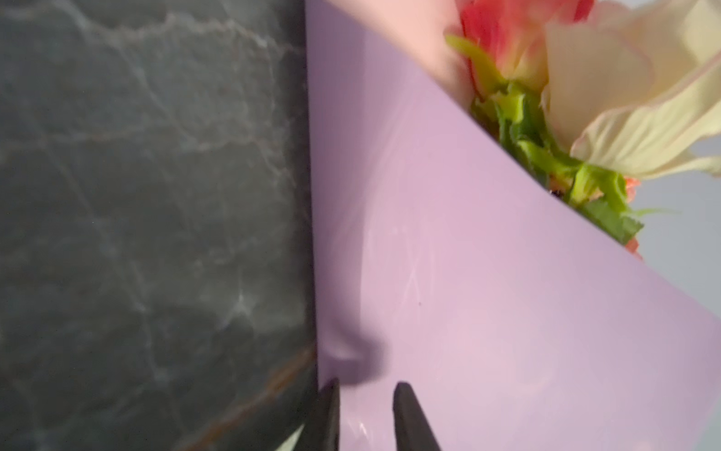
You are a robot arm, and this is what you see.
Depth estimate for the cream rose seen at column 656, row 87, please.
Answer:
0.090 metres
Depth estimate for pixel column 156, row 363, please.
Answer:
0.065 metres
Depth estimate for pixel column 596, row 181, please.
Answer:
0.120 metres
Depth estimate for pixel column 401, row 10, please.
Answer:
0.104 metres
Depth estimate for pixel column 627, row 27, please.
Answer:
0.092 metres
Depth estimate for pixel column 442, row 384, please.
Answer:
0.114 metres
